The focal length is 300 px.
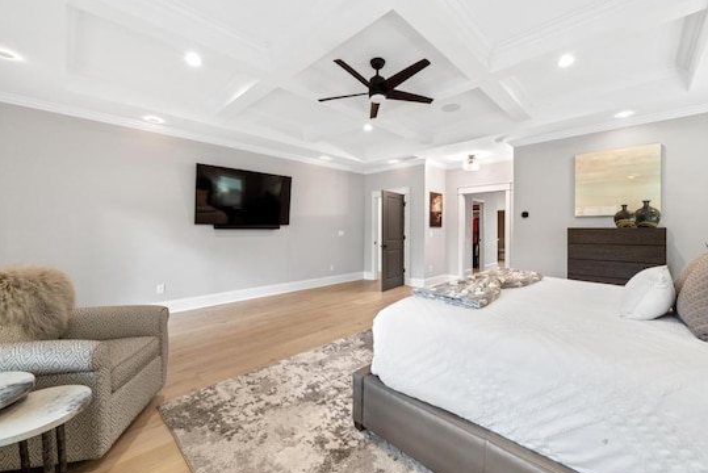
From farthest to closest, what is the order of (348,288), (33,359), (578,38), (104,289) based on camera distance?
(348,288)
(104,289)
(578,38)
(33,359)

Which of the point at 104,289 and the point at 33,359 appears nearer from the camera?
the point at 33,359

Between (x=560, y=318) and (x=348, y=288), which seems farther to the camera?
(x=348, y=288)

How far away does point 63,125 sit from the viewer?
369 centimetres

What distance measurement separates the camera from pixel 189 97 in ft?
12.3

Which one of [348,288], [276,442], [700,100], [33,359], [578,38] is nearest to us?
[33,359]

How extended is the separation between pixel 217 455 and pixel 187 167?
3944 mm

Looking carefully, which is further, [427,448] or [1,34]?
[1,34]

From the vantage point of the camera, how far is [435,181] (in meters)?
6.22

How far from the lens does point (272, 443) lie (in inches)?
70.9

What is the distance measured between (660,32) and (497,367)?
3.05 metres

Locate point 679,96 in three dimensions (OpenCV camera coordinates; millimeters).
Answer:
(3349, -1439, 2824)

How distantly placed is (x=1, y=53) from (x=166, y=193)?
201 cm

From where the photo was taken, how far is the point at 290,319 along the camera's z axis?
13.4ft

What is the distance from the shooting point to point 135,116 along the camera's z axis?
3.91 m

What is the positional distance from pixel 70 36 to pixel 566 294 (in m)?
4.19

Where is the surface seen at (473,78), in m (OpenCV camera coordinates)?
(1.17, -1.54, 2.79)

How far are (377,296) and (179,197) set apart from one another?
136 inches

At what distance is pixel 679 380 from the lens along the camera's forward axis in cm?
92

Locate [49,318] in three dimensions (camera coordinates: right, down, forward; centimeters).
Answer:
(-173, 46, 188)

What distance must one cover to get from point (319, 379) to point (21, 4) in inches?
127

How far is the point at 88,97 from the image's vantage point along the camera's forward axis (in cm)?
340

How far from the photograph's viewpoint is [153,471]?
1.66 m
